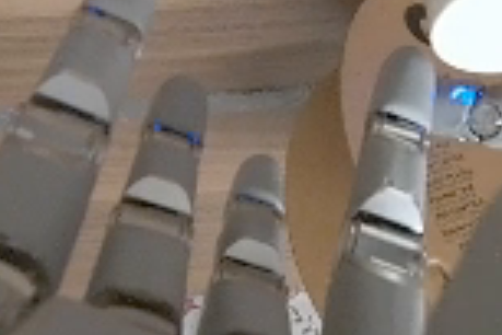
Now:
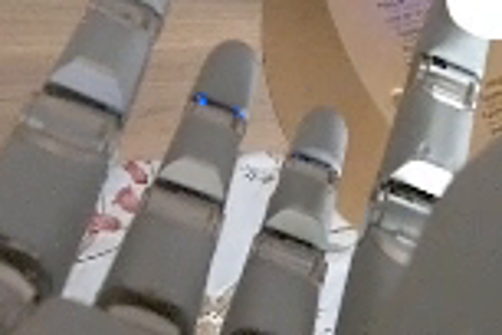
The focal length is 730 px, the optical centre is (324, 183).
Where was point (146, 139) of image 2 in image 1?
hidden
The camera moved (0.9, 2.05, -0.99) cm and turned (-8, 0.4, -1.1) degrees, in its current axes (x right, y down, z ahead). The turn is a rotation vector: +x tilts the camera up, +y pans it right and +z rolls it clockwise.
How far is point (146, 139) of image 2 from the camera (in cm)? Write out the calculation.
Match in image 1: hidden, so can't triangulate
Depth ≈ 59.5 cm
